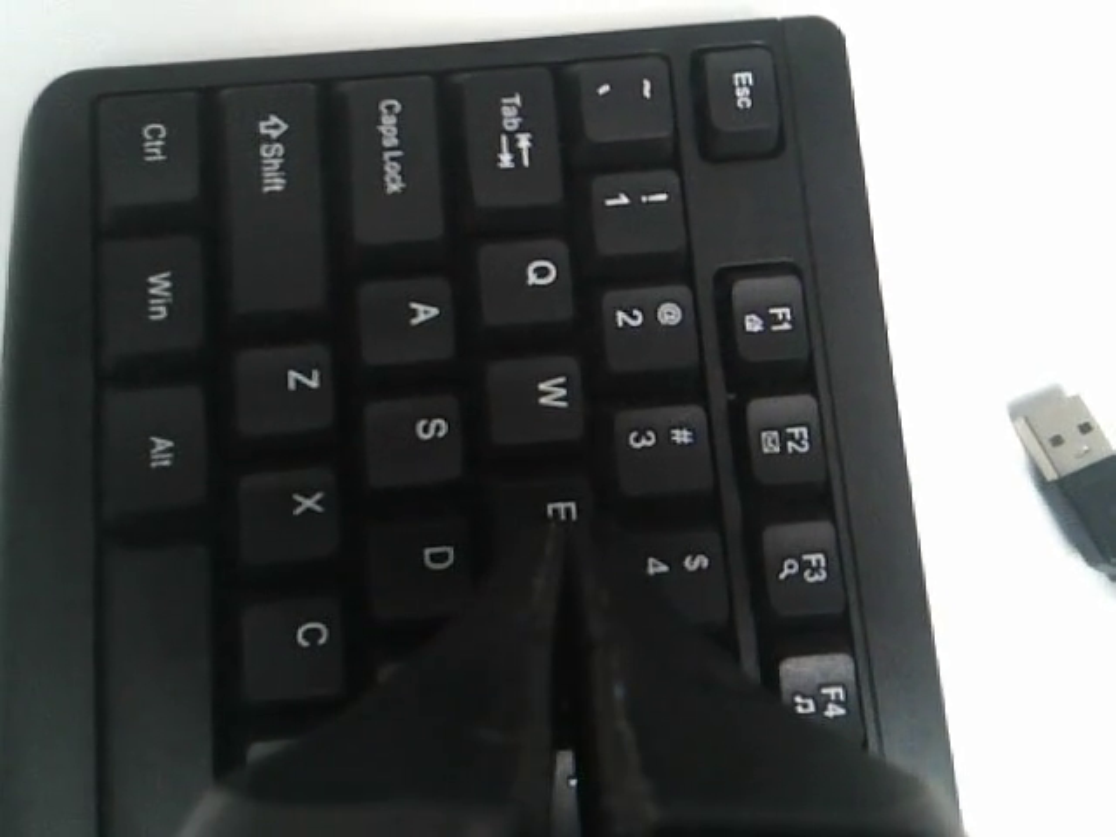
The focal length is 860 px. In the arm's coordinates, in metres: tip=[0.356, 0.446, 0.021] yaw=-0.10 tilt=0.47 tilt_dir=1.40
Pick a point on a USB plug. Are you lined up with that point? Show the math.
USB plug: pixel (1068, 445)
Going straight down, the gripper lands at: (564, 616)
Offset right in the image ≈ 0.091 m
Offset up in the image ≈ 0.028 m
Image right, in the arm's axes = (cos(yaw), sin(yaw)) = (cos(-0.10), sin(-0.10)) = (0.995, -0.100)
Image up, in the arm's axes = (-sin(yaw), cos(yaw)) = (0.100, 0.995)
Move = offset right × image right + offset up × image up = 0.091 × (0.995, -0.100) + 0.028 × (0.100, 0.995) = (0.093, 0.019) m
New position = tip + move = (0.356, 0.446) + (0.093, 0.019) = (0.449, 0.465) m
Length of the move = √(0.093² + 0.019²) = 0.095 m
Lined up (within 0.02 m)? 0.095 ≥ 0.02, so no
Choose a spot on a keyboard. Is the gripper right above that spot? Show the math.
Keyboard: pixel (361, 314)
Going straight down, the gripper lands at: (564, 616)
Offset right in the image ≈ -0.033 m
Offset up in the image ≈ 0.045 m
Image right, in the arm's axes = (cos(yaw), sin(yaw)) = (cos(-0.10), sin(-0.10)) = (0.995, -0.100)
Image up, in the arm's axes = (-sin(yaw), cos(yaw)) = (0.100, 0.995)
Move = offset right × image right + offset up × image up = -0.033 × (0.995, -0.100) + 0.045 × (0.100, 0.995) = (-0.028, 0.048) m
New position = tip + move = (0.356, 0.446) + (-0.028, 0.048) = (0.328, 0.494) m
Length of the move = √((-0.028)² + 0.048²) = 0.056 m
Lined up (within 0.02 m)? 0.056 ≥ 0.02, so no
